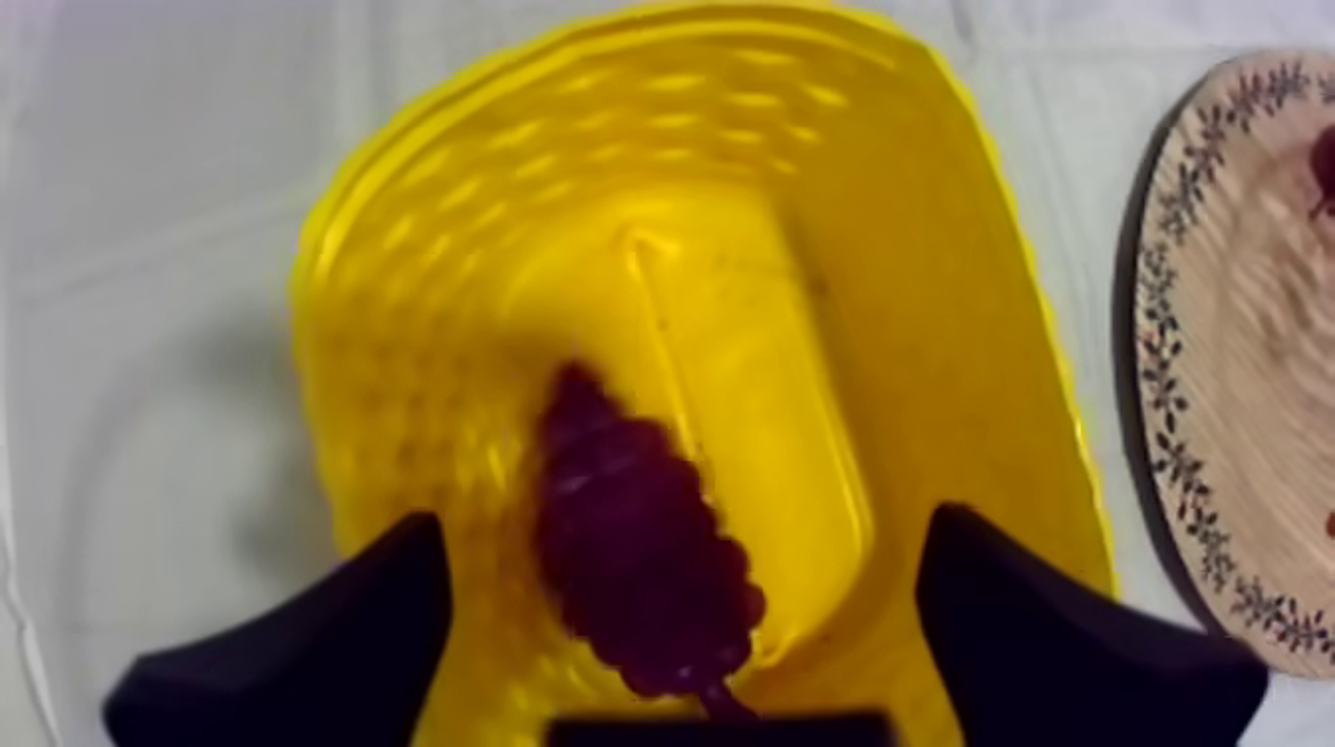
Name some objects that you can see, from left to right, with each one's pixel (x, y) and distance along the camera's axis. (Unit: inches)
1. yellow plastic basket: [787, 239]; 11.6 in
2. beige patterned plate: [1234, 300]; 11.2 in

